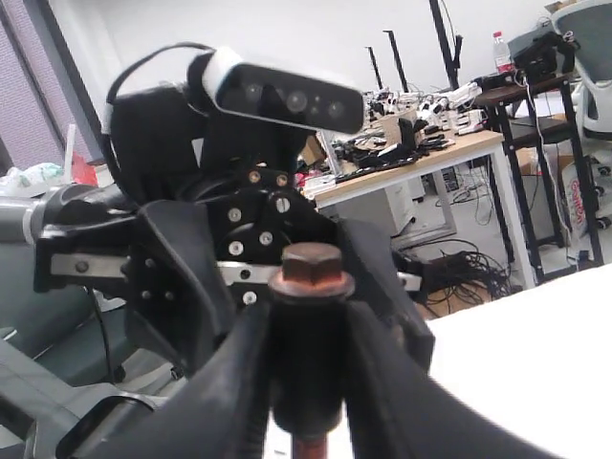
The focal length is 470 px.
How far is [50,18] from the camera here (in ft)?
12.659

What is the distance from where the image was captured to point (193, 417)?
0.069m

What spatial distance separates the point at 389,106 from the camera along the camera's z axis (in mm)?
3057

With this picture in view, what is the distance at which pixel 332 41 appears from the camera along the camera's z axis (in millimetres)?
4240

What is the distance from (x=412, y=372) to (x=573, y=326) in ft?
1.910

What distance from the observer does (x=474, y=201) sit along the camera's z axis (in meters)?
3.167

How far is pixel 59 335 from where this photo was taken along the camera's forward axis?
2.103 m

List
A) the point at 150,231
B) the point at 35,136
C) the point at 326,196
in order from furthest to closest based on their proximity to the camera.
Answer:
the point at 35,136 > the point at 326,196 > the point at 150,231

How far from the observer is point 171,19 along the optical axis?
14.176ft

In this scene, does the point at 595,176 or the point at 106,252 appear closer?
the point at 106,252

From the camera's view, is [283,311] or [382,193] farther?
[382,193]

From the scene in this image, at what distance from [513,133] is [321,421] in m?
2.013

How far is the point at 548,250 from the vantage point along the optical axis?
7.338 ft

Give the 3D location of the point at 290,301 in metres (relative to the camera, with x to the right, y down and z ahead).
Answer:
(-0.004, 0.021, 0.106)

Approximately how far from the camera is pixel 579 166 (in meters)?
2.018

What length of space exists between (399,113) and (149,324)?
1.917 m

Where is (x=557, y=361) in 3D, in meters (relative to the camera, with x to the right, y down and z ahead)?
(0.277, 0.171, 0.523)

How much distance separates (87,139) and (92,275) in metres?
4.239

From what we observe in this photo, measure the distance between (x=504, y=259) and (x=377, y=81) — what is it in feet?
8.153

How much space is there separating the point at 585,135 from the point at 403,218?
123.7 centimetres

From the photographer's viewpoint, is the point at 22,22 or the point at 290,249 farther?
the point at 22,22

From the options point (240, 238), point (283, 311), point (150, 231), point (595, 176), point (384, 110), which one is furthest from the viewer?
point (384, 110)

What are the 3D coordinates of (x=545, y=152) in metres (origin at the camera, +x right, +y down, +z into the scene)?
(1.105, -0.256, 2.189)
